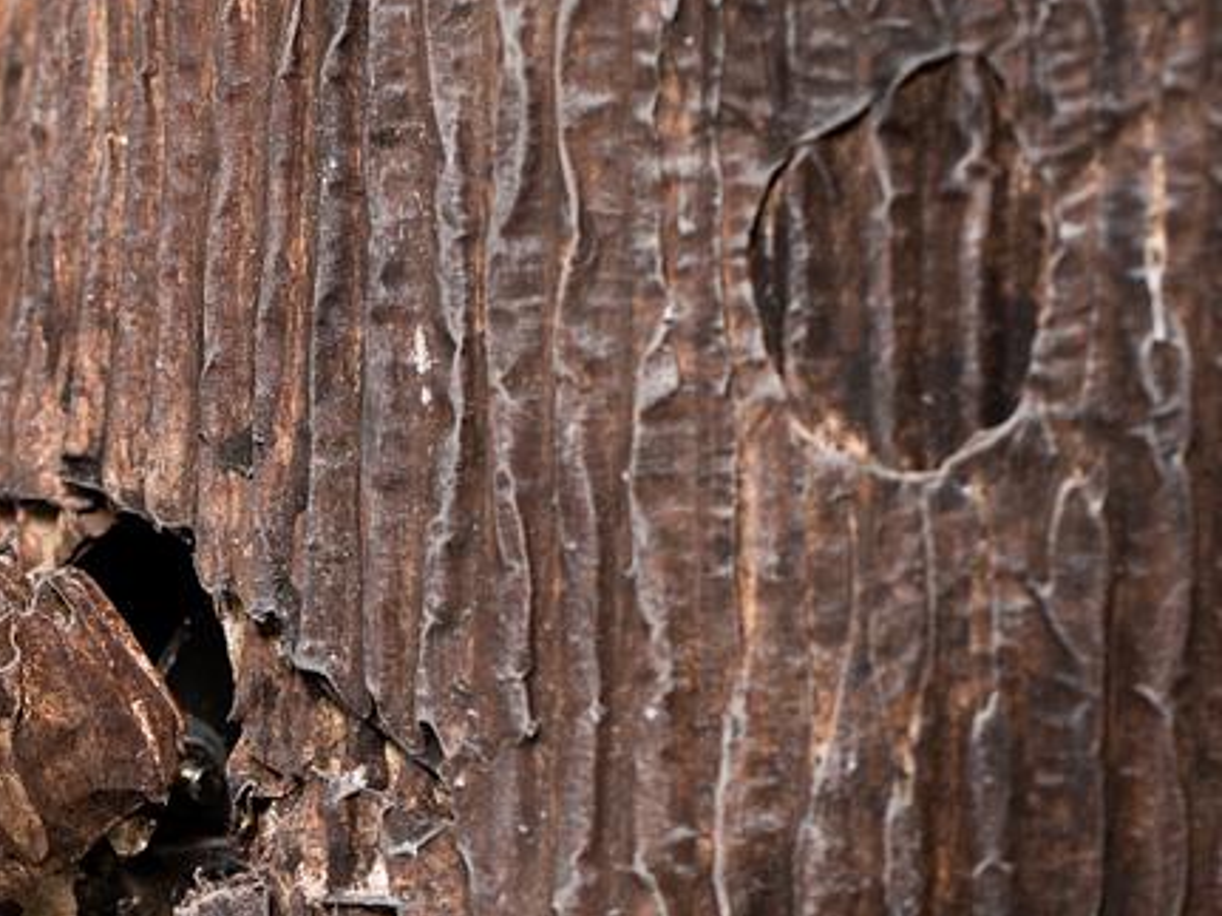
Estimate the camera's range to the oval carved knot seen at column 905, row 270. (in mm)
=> Close to 359 millimeters.
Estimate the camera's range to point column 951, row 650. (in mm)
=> Close to 361 millimeters.
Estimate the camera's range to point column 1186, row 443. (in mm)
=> Close to 359 millimeters.
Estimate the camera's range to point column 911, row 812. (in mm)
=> Close to 362 millimeters.
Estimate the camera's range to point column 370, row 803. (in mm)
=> Close to 380 millimeters.
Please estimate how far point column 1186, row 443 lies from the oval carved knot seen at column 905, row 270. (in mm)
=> Just about 24 millimeters.
